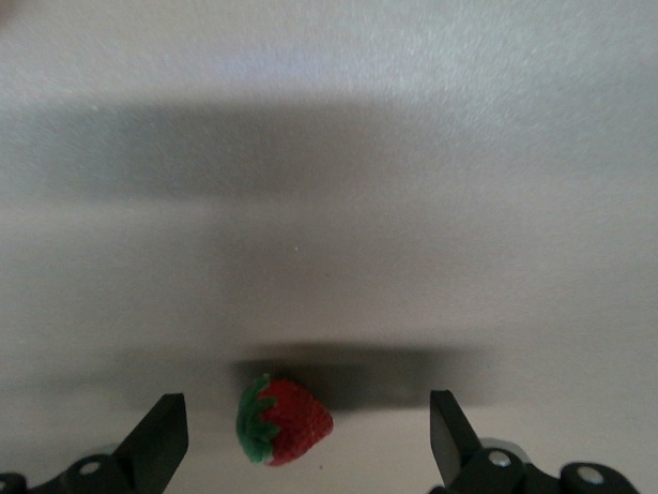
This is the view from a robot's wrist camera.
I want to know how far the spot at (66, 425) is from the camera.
0.171 metres

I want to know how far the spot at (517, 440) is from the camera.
0.167 metres

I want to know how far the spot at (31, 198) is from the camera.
0.141 metres

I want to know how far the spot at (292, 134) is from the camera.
0.132 metres

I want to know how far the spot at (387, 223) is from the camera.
0.140 metres

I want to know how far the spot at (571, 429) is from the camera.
0.165 metres

